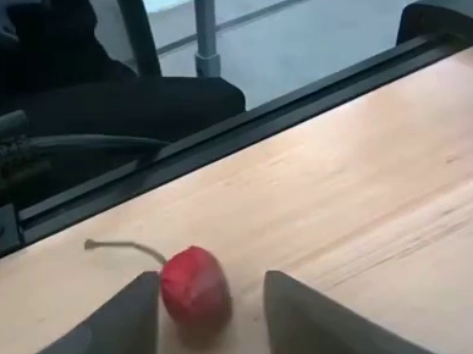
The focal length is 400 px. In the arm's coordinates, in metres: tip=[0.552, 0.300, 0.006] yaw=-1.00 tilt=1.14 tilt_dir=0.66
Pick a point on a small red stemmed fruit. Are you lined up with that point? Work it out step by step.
Small red stemmed fruit: pixel (194, 287)
Going straight down, the gripper lands at: (218, 283)
Gap right in the image: about -0.006 m
Gap up in the image: about -0.004 m
Image right, in the arm's axes = (cos(yaw), sin(yaw)) = (cos(-1.00), sin(-1.00)) = (0.540, -0.841)
Image up, in the arm's axes = (-sin(yaw), cos(yaw)) = (0.841, 0.540)
Move = gap right * image right + gap up * image up = -0.006 * (0.540, -0.841) + (-0.004) * (0.841, 0.540) = (-0.007, 0.003) m
Goal = tip + move = (0.552, 0.300) + (-0.007, 0.003) = (0.545, 0.303) m
Distance to move = sqrt((-0.007)^2 + 0.003^2) = 0.008 m
Lined up (within 0.02 m)? 0.008 < 0.02, so yes
